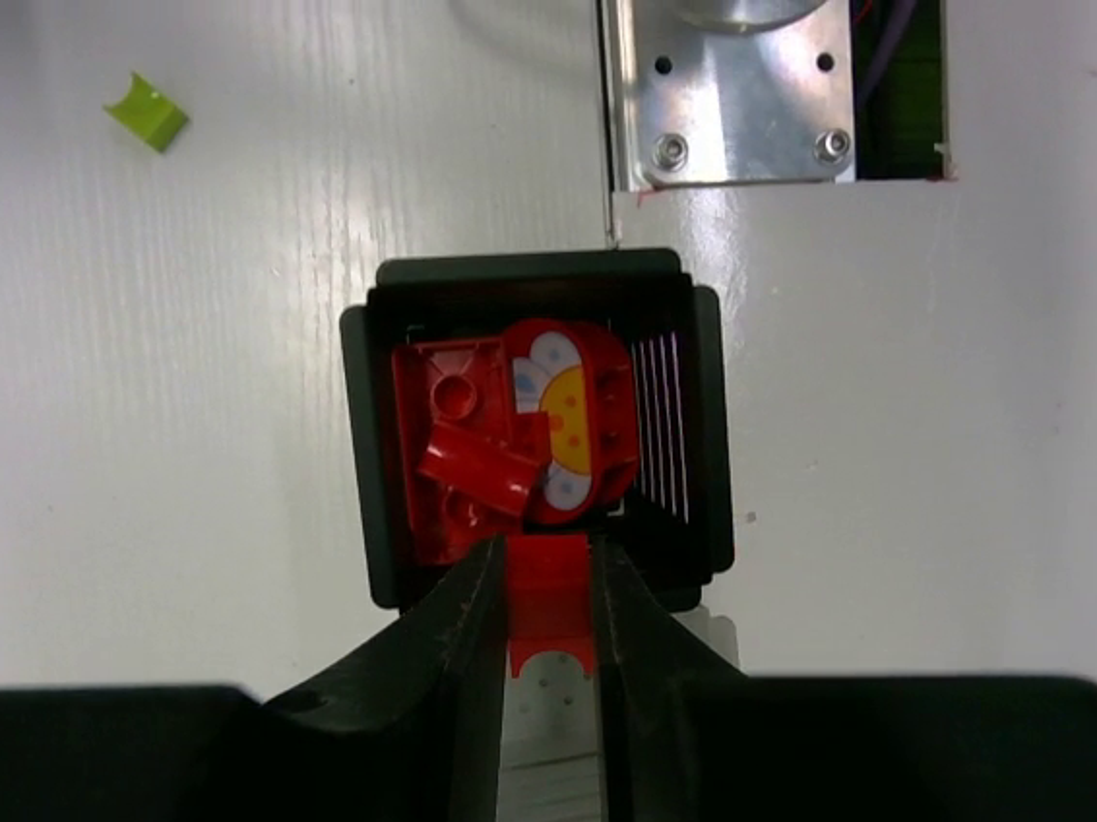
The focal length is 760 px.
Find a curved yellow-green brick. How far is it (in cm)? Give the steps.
Pixel: (144, 111)
Edge pixels: (132, 132), (161, 94)
Apparent span = √((161 − 132)² + (132 − 94)²) = 48 px
True span ≈ 1.6 cm
Depth = focal length × true span ÷ apparent span = 760 × 1.6 ÷ 48 = 25.3 cm
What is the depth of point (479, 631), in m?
0.10
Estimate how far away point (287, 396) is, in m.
0.26
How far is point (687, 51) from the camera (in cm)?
26.0
